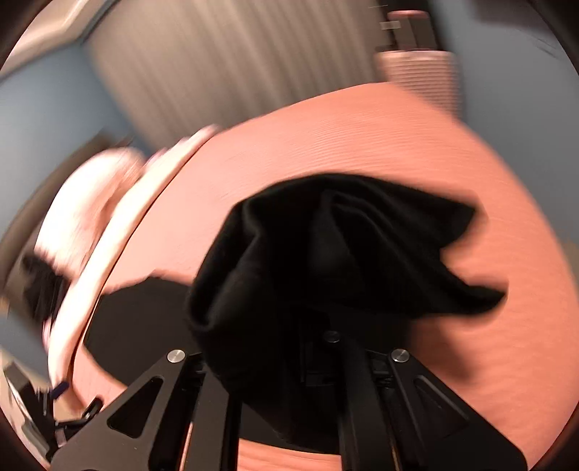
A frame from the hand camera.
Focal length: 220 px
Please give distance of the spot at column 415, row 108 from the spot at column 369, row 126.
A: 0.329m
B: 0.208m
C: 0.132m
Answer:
B
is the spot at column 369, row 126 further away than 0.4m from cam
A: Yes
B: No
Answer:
A
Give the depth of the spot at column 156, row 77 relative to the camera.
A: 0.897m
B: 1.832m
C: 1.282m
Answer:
C
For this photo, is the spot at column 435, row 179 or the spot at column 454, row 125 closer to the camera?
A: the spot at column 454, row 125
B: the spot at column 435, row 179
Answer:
B
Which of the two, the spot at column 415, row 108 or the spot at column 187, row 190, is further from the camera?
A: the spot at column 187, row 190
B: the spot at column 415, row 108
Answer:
A
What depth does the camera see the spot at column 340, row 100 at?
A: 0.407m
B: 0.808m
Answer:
B
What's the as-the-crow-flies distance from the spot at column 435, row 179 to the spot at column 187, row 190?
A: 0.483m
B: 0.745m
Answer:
B
